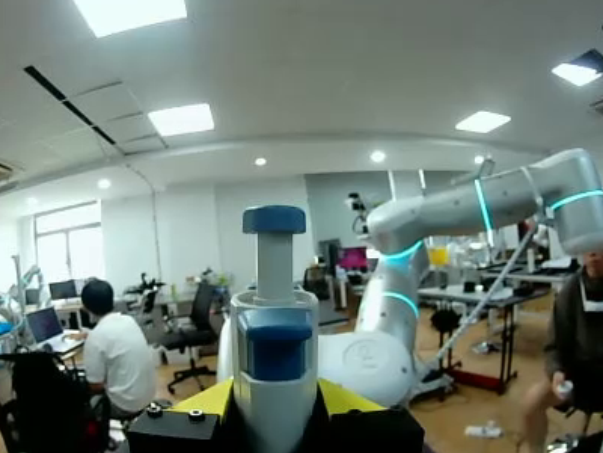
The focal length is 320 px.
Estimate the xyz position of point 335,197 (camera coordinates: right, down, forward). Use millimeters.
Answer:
(613, -531, 5739)

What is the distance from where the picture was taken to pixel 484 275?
375.8cm

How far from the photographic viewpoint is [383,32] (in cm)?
200.0

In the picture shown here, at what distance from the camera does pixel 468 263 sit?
4.233 metres

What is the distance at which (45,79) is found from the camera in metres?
1.598

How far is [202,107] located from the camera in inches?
109.82

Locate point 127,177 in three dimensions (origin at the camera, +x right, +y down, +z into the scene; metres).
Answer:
(-2.453, -0.758, 4.059)

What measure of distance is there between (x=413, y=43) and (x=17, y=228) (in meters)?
6.697

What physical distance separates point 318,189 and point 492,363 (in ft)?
13.306

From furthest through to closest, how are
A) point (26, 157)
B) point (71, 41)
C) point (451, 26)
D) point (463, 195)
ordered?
point (26, 157) → point (451, 26) → point (71, 41) → point (463, 195)

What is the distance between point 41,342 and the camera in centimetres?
145.3

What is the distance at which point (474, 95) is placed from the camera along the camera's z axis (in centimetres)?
299.4

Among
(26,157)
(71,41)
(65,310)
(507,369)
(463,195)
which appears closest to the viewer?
(463,195)

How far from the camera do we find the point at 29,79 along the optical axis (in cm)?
149.8

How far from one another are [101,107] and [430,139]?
416.2cm

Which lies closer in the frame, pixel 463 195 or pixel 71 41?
pixel 463 195

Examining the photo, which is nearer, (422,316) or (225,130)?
(225,130)

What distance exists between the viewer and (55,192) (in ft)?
12.256

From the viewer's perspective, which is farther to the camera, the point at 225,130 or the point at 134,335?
the point at 225,130

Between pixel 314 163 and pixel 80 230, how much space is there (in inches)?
166.13

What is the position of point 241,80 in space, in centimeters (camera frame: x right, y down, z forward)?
(-48.0, -126.0, 251.5)

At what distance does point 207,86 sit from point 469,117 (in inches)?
125.83

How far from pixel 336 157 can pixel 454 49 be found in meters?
2.840
